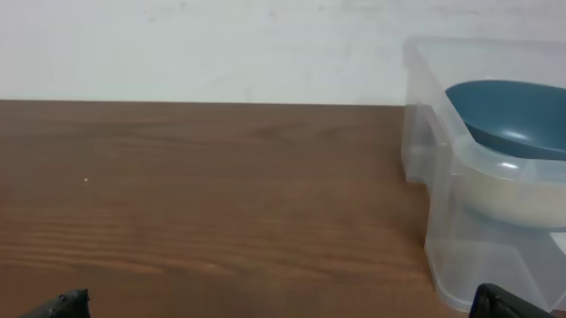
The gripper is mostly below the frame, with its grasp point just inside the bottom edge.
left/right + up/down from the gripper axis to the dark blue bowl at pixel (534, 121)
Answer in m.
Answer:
0.282 meters right, then 0.070 meters down
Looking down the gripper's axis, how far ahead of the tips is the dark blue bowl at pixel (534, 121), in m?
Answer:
about 0.332 meters
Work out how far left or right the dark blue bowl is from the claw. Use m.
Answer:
0.282 meters right
